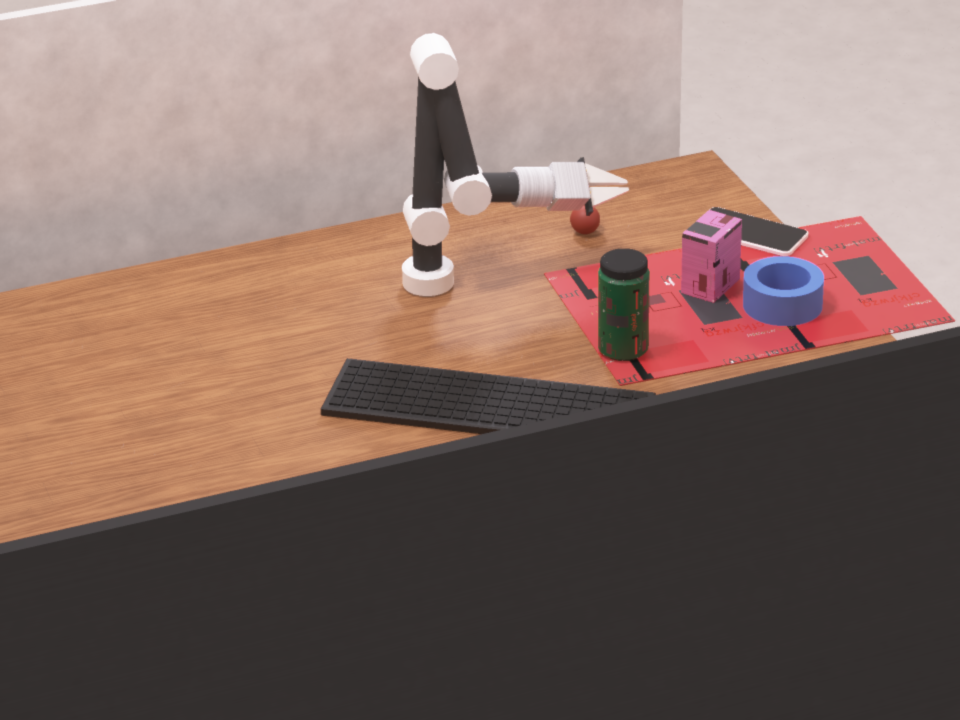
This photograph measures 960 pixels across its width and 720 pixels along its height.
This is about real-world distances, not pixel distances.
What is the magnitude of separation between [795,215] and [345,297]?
2.097 meters

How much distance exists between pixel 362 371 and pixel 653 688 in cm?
63.2

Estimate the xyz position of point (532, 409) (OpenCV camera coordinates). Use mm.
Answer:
(70, 66, 3770)

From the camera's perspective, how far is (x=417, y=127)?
393.9cm

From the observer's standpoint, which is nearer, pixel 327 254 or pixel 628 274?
pixel 628 274

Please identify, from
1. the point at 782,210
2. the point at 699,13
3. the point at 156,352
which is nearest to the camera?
the point at 156,352

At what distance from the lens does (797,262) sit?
13.188 feet

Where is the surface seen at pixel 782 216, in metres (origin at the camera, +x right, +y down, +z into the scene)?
(0.639, -0.303, 5.957)

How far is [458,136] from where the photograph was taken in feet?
12.883

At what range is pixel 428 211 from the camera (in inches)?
156.89

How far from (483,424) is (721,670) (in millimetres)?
465

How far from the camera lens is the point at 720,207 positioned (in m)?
4.263

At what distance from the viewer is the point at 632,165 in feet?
14.966

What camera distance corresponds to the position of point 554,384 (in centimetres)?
382.1

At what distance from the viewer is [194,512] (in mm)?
3155

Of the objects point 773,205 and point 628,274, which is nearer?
point 628,274

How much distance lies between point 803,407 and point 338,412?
27.42 inches
